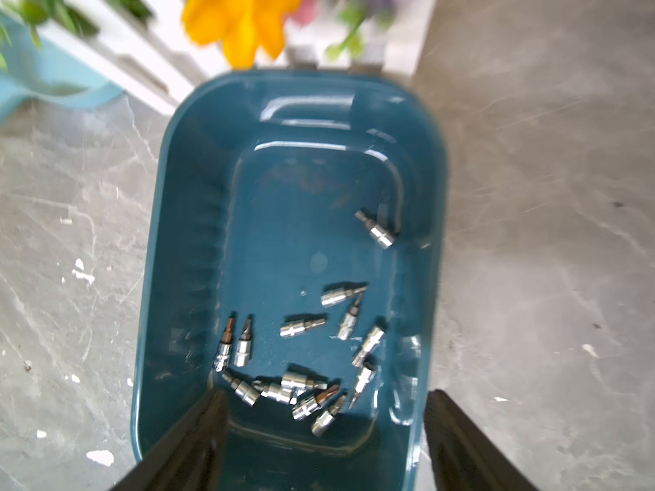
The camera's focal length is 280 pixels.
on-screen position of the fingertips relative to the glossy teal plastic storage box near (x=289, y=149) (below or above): below
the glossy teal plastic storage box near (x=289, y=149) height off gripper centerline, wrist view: up: 54 mm
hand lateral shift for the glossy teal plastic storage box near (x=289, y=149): left: 27 mm
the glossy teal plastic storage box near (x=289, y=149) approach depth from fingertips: 166 mm
